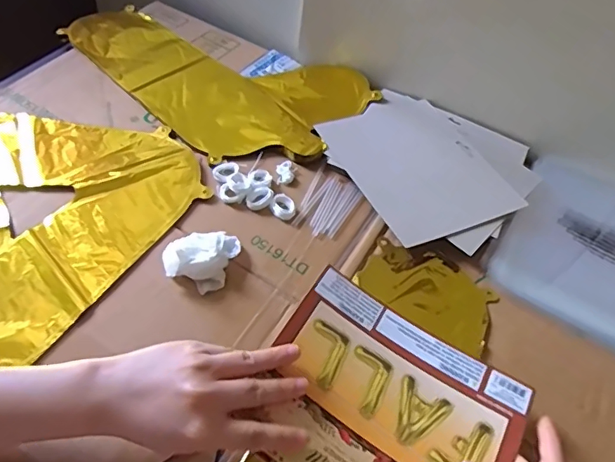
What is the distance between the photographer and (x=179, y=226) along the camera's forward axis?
0.51m

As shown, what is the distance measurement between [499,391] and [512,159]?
30.2 centimetres

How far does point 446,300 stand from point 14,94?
1.845 feet

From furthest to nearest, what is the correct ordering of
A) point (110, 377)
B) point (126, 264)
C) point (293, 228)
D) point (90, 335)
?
point (293, 228) → point (126, 264) → point (90, 335) → point (110, 377)

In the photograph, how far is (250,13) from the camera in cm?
112.1

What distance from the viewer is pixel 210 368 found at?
0.35m

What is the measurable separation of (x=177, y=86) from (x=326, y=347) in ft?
1.32

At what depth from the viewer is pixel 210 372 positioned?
350mm

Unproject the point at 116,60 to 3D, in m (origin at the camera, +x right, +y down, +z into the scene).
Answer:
(-0.258, -0.228, 0.671)

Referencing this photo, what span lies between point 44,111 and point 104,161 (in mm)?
128

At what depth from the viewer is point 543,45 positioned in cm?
63.8

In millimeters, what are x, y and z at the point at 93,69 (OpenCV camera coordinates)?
(-280, -209, 649)

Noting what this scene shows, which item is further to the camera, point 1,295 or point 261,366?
point 1,295

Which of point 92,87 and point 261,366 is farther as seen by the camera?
point 92,87

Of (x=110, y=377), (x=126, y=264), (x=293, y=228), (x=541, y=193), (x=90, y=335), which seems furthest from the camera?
(x=541, y=193)

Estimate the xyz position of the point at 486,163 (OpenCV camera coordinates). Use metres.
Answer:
(0.207, -0.079, 0.609)

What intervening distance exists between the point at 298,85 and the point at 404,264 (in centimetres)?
29.0

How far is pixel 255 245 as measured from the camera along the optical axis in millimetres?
512

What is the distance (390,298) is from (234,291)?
0.15 metres

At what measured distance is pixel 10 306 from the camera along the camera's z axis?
444 mm

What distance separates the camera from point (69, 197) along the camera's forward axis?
1.696 ft

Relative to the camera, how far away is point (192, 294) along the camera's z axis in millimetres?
469

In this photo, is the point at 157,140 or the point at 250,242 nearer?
the point at 250,242
